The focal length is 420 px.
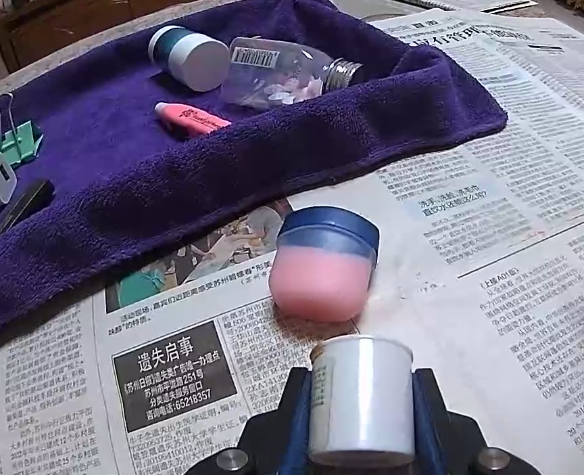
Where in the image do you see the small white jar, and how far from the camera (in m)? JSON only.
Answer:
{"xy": [362, 401], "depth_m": 0.095}

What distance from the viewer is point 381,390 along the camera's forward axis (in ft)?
0.318

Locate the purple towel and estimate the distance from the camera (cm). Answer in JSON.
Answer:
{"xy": [111, 185], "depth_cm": 15.2}

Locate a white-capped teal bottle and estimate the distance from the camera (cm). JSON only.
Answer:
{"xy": [188, 57], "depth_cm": 24.1}

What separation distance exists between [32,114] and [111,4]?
180.9 centimetres

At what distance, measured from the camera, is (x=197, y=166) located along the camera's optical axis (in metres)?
0.162

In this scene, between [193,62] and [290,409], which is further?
[193,62]

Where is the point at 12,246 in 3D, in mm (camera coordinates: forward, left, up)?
(141, 115, -1)

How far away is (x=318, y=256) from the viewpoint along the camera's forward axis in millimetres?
138

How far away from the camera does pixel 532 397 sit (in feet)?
0.368

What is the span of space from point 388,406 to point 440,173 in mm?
130

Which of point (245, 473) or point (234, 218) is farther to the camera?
point (234, 218)

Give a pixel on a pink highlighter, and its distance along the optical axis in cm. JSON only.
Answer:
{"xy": [192, 120], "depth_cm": 21.6}

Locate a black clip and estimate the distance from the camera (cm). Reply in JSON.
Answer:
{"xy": [24, 206], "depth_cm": 19.0}

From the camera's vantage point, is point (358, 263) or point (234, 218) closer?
point (358, 263)

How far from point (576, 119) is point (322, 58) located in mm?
170

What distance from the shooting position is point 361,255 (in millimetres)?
137

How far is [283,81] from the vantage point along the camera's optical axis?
215 millimetres

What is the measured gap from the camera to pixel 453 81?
0.669 ft

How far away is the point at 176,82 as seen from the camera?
0.282m

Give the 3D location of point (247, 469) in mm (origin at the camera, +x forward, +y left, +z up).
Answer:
(73, 10, -45)

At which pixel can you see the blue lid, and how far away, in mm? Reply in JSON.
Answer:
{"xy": [330, 228], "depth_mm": 143}
